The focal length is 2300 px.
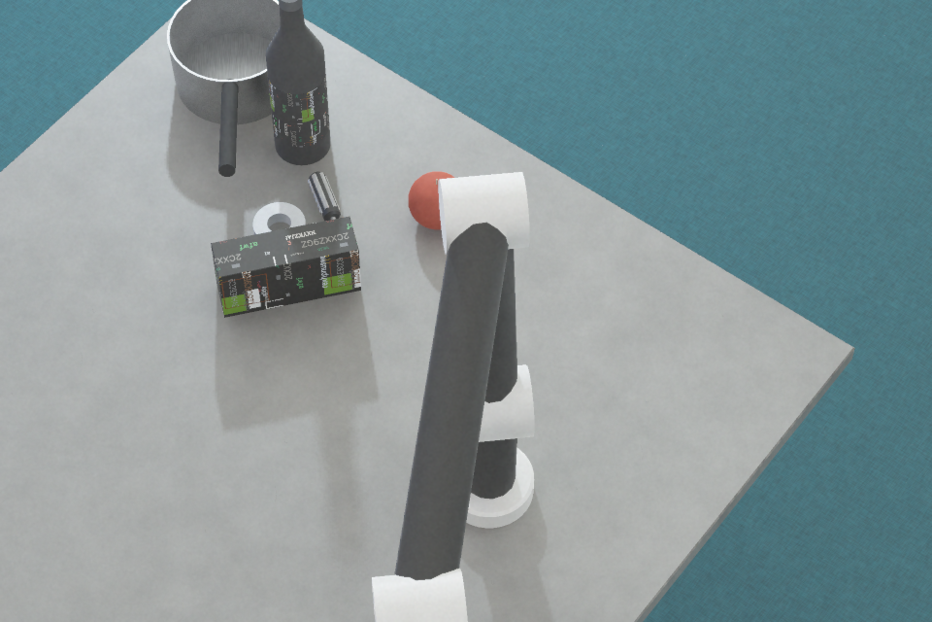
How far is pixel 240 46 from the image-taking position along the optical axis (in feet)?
10.545

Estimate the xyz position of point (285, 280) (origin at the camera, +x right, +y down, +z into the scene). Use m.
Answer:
(-0.230, -0.039, 2.927)

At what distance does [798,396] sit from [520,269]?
39.8 cm

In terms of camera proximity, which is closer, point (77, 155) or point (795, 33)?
point (77, 155)

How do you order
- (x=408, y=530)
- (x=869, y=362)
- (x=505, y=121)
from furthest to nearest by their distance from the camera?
(x=505, y=121)
(x=869, y=362)
(x=408, y=530)

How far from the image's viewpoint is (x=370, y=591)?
2.742 m

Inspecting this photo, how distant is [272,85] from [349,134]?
0.181 m

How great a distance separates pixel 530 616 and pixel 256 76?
0.837m

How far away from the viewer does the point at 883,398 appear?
3644mm

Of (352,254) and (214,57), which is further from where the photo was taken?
(214,57)

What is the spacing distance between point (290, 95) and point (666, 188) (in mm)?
1063

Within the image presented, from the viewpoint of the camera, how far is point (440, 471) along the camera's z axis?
2.355 meters

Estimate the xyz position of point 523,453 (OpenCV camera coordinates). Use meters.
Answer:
(0.071, 0.174, 2.814)

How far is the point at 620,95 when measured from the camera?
3.990 m

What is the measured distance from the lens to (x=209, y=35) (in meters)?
3.216

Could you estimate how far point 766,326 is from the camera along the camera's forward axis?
2.959m

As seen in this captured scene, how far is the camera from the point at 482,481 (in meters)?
2.741
